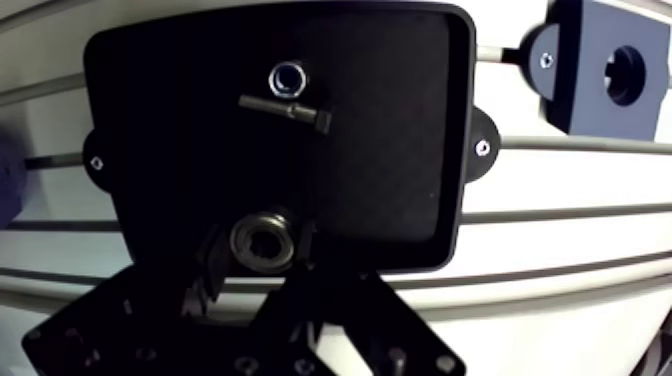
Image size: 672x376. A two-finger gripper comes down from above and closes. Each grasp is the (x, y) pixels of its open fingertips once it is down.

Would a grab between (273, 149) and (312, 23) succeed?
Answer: Yes

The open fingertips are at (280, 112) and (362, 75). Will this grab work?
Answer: No

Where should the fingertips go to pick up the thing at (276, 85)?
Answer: [[278, 133], [304, 40]]

